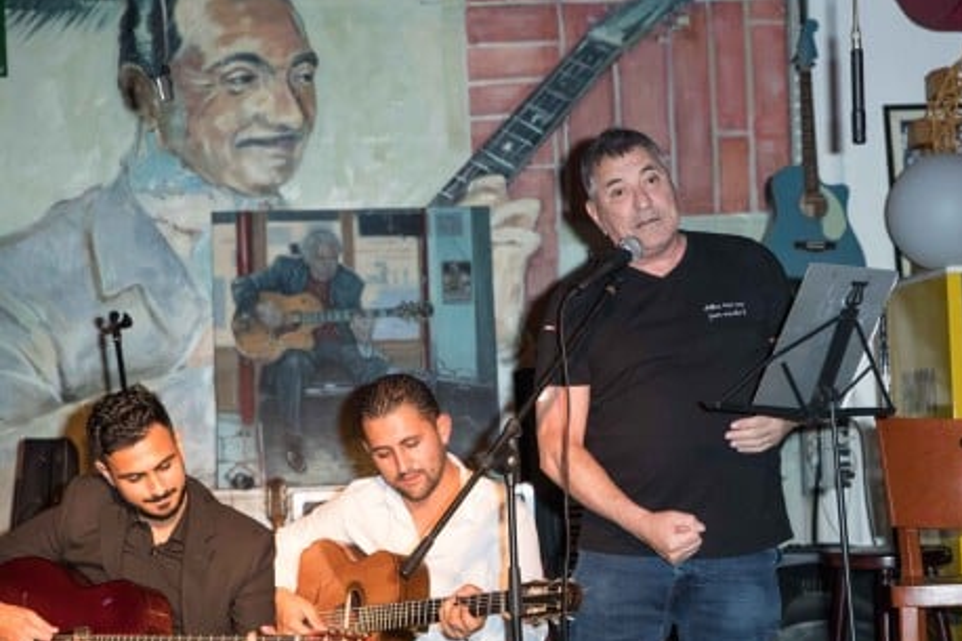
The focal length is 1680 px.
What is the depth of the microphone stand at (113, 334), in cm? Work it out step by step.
Edge pixels: (98, 316), (126, 389)
Physical size: about 23.9 cm
Apparent size = sqrt((126 - 98)^2 + (389 - 316)^2) = 78 px
Distance = focal length * physical size / apparent size = 1680 * 23.9 / 78 = 514.8 cm
